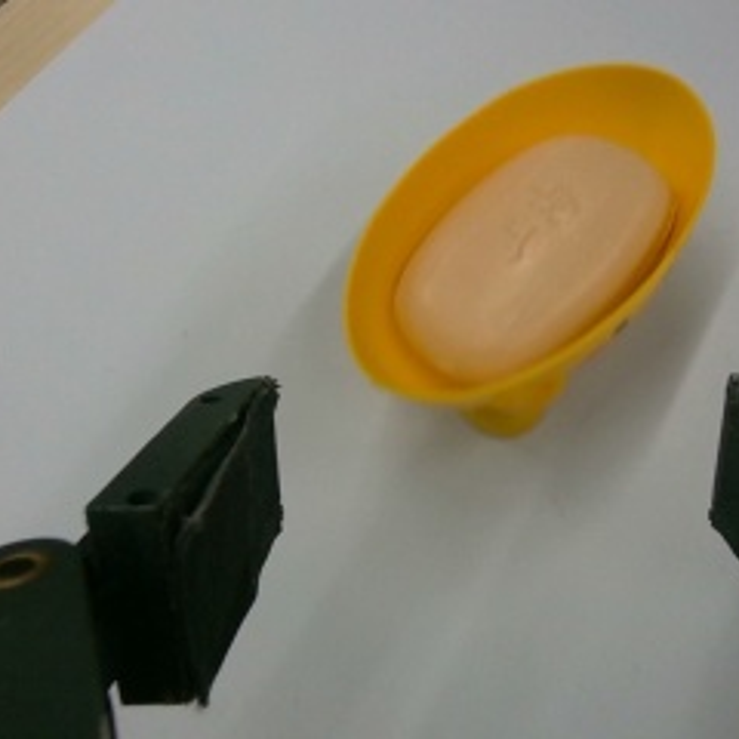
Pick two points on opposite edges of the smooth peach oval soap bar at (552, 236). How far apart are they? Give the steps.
Physical size ≈ 9.1 cm
Edge pixels: (428, 361), (635, 154)
Size in the image = sqrt((635 - 428)^2 + (361 - 154)^2) = 293 px
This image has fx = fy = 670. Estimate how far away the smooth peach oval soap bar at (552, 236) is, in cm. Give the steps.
Depth = focal length * physical size / size in the image = 670 * 9.1 / 293 = 20.8 cm
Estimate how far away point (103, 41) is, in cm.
33.1
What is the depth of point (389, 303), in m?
0.202
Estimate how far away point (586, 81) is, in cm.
21.5
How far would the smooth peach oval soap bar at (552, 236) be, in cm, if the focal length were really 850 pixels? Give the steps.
Depth = focal length * physical size / size in the image = 850 * 9.1 / 293 = 26.4 cm
